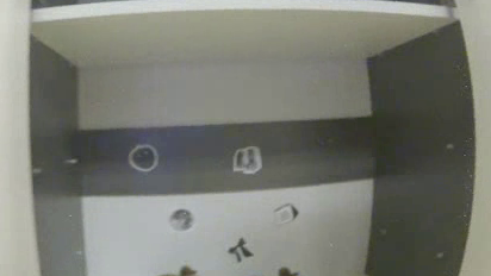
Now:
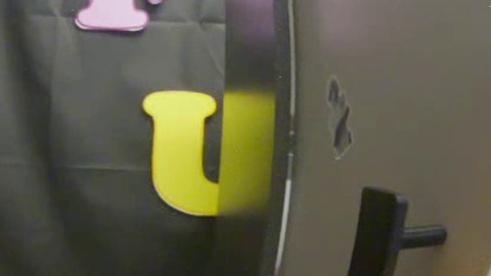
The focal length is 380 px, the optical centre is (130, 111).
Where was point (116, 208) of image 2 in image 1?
hidden
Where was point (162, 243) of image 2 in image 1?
hidden
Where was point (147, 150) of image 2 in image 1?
hidden
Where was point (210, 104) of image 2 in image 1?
hidden
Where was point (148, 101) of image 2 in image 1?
hidden
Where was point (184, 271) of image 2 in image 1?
hidden
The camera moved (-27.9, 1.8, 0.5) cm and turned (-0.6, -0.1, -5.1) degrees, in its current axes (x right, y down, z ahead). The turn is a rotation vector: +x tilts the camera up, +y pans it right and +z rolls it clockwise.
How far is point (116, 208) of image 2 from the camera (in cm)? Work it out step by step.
In image 1: hidden, so can't triangulate
Estimated depth ≈ 89.7 cm
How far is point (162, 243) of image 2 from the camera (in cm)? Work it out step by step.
In image 1: hidden, so can't triangulate
Estimated depth ≈ 88.8 cm
